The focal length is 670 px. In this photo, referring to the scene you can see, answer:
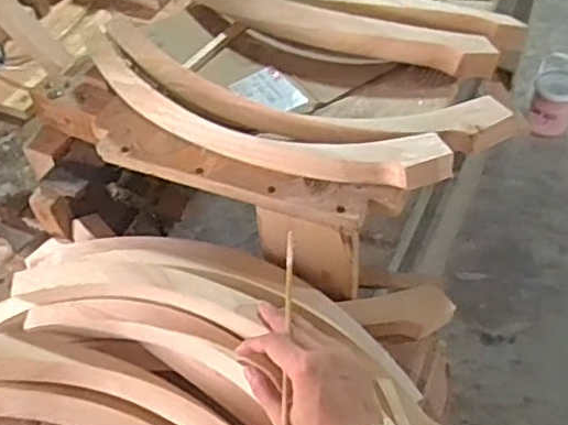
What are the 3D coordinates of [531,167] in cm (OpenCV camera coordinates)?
(72.8, -12.9, 196.5)

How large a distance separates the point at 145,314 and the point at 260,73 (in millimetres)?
350

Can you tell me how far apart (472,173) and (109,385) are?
139.7cm

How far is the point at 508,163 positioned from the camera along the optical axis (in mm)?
1954

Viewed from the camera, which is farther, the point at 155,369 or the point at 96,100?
the point at 96,100

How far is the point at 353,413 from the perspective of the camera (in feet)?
1.739

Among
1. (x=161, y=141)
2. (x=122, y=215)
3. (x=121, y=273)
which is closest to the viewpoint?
(x=121, y=273)

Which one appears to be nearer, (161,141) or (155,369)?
(155,369)

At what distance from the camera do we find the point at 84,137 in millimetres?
902

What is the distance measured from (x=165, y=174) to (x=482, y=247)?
4.037 feet

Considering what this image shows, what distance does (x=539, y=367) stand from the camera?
1625 millimetres

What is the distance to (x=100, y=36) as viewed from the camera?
0.837 meters

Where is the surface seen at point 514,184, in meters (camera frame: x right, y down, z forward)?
(0.669, -0.079, 1.933)

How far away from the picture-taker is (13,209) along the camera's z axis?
973 mm

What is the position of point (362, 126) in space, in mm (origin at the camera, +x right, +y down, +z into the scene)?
(86, -93, 726)

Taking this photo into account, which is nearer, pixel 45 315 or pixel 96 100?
pixel 45 315

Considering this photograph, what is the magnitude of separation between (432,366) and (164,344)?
31.4 centimetres

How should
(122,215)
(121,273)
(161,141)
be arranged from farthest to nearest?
(122,215) → (161,141) → (121,273)

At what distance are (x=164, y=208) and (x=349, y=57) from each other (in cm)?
30.9

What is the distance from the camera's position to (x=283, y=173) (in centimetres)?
73.5

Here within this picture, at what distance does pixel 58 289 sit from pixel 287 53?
0.416 m

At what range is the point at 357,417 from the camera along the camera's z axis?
20.84 inches

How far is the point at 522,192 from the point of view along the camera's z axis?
1927 mm
